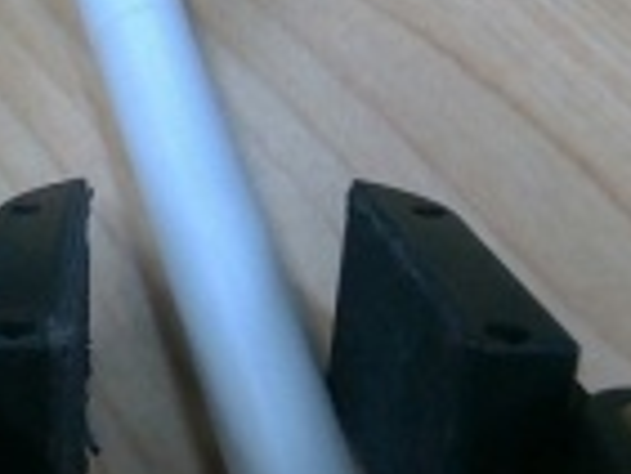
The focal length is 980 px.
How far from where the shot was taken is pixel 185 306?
0.299 feet

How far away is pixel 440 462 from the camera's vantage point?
7.6 centimetres

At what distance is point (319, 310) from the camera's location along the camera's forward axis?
10.4 cm

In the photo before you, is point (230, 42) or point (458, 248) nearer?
point (458, 248)

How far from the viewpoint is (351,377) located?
0.298 feet

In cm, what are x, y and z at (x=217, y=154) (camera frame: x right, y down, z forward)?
(-1.0, -0.8, 9.5)

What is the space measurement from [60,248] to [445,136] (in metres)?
0.063

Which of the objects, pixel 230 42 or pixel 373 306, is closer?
pixel 373 306

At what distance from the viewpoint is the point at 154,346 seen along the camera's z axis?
11.0 cm

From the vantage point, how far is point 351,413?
3.58 inches

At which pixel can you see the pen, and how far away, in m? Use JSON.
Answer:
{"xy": [225, 292], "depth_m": 0.090}

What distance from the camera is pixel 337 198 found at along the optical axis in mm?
123

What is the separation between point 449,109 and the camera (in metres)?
0.131

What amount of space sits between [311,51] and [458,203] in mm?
28

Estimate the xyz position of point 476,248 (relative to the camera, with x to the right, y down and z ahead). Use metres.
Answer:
(0.013, 0.001, 0.086)

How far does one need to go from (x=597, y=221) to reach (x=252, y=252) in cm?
5.4
